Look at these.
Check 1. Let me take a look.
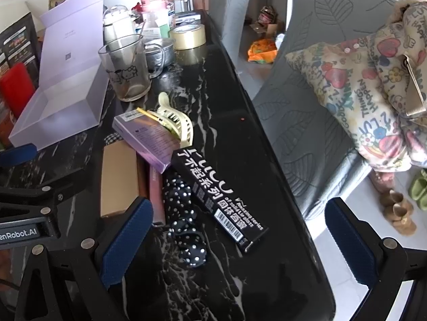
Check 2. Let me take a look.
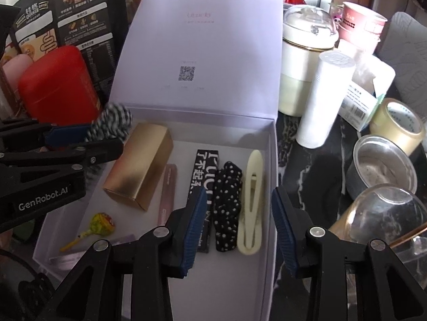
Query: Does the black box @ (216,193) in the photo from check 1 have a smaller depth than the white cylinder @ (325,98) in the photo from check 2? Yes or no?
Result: yes
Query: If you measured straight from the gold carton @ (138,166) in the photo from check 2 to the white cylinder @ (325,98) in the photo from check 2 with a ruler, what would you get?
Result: 22.0 centimeters
